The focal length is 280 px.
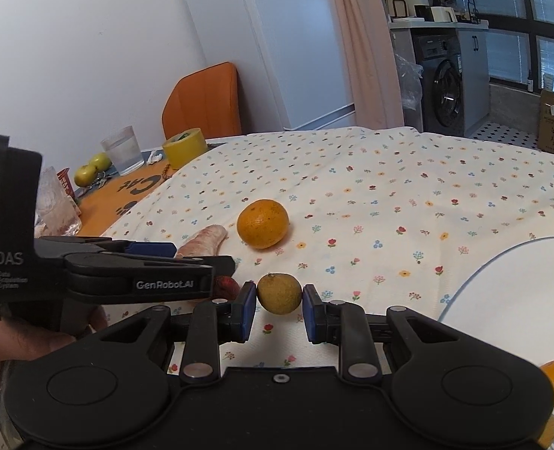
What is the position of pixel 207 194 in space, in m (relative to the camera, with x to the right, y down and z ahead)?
(-0.092, -0.041, 0.364)

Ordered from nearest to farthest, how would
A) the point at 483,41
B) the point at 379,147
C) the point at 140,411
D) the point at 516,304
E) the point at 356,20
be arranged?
the point at 140,411 < the point at 516,304 < the point at 379,147 < the point at 356,20 < the point at 483,41

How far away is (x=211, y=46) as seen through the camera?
40.10 inches

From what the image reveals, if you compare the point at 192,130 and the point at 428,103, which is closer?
the point at 192,130

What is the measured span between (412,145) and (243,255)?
0.244 meters

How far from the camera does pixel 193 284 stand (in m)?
0.151

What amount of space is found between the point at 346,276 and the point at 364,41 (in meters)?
1.061

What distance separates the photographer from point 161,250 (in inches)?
8.98

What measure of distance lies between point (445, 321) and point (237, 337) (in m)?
0.092

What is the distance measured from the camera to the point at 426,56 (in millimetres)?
1145

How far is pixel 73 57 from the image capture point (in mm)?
816

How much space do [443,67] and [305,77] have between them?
1.033 m

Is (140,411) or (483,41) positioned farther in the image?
(483,41)

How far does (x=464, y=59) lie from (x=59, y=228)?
2241 millimetres

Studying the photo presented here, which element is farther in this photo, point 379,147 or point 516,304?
point 379,147

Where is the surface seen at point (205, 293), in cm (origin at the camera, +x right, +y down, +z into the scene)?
(-4.1, 3.9, 15.5)

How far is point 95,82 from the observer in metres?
0.928

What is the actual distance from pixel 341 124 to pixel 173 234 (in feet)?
3.064

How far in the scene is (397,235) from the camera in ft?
0.675

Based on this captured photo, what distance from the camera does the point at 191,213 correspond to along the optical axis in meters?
0.331

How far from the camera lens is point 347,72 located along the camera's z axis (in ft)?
3.197

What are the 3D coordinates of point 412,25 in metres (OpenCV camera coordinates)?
(0.677, -1.007, 1.026)

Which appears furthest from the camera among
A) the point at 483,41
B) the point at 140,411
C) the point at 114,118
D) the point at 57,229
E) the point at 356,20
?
the point at 483,41
